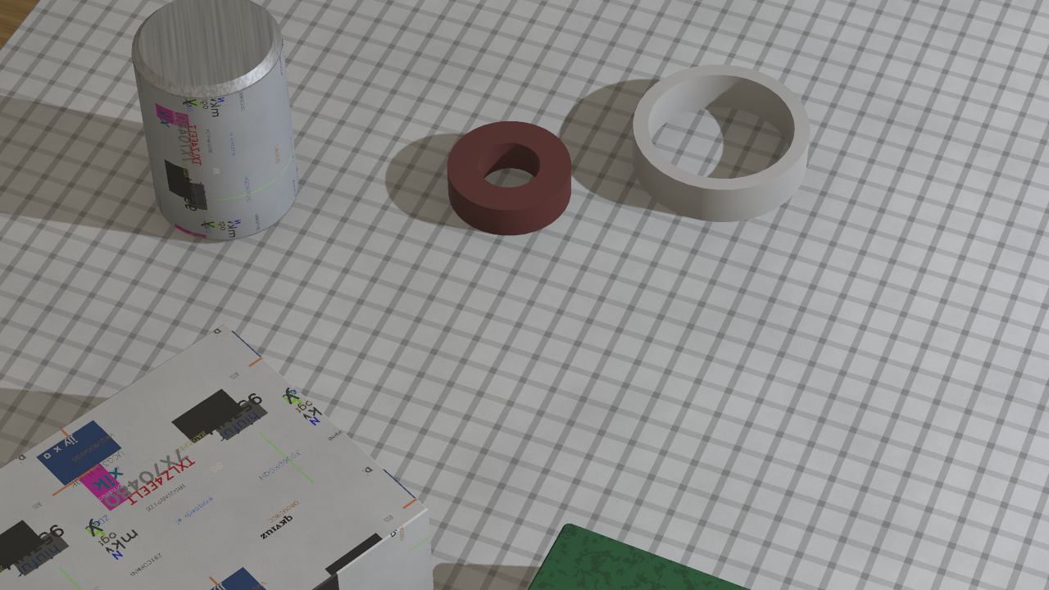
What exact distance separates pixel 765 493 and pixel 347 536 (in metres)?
0.213

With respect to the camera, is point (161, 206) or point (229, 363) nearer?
point (229, 363)

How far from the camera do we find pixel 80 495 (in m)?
1.176

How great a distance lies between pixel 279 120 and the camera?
1.325m

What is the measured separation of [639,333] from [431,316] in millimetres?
104

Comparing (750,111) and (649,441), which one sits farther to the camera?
(750,111)

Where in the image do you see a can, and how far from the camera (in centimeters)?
(216, 116), 129.3 centimeters

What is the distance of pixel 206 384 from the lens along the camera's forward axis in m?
1.217

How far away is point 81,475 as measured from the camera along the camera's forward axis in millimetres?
1184

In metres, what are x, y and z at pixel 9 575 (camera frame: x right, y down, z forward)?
(-0.222, 0.121, 1.148)

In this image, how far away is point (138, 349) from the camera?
4.322 ft

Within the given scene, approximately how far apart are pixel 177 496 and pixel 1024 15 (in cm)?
57.3

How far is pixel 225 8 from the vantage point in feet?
4.326

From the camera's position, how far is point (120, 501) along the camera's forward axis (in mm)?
1174

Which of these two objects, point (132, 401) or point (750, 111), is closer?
point (132, 401)

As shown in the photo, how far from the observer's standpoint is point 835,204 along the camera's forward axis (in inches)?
54.20

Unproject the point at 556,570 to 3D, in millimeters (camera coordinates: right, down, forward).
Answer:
(14, 122, 1183)

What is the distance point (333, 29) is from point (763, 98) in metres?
0.243
